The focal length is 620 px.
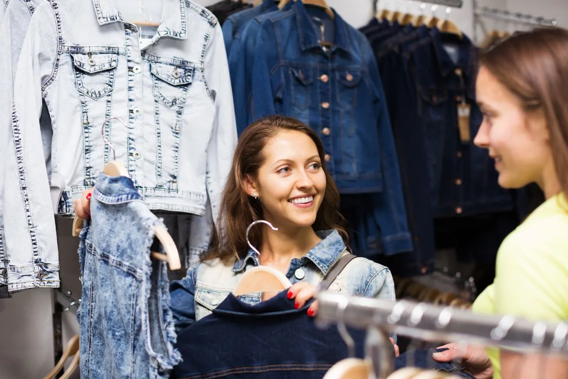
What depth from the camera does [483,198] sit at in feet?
9.73

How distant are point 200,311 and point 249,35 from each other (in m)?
1.13

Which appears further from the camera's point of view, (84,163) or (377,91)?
(377,91)

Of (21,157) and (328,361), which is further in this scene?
(21,157)

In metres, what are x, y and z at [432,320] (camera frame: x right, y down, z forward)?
(0.18, 0.16, 0.75)

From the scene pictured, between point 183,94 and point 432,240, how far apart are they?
50.1 inches

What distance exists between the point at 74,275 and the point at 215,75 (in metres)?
0.93

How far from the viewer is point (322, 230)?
1.81 m

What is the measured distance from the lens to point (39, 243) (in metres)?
1.76

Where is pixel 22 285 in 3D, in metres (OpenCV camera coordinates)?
(-0.73, 0.27, 1.73)

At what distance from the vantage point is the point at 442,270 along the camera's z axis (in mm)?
3322

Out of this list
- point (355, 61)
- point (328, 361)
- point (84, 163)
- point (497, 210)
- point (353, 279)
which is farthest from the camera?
point (497, 210)

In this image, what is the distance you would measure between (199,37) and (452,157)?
137 centimetres

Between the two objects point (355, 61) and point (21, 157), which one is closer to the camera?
point (21, 157)

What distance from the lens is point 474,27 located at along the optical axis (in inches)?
135

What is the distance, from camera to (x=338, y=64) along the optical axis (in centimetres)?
243

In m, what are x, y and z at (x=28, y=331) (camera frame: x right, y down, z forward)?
(-0.95, 0.53, 2.29)

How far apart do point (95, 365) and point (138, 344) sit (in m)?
0.26

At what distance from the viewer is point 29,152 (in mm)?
1812

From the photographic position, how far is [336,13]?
2.49 meters

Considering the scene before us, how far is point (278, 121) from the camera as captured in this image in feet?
5.91

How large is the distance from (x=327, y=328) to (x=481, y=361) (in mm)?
330

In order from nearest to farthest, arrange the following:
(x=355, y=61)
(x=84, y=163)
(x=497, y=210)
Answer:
(x=84, y=163) → (x=355, y=61) → (x=497, y=210)
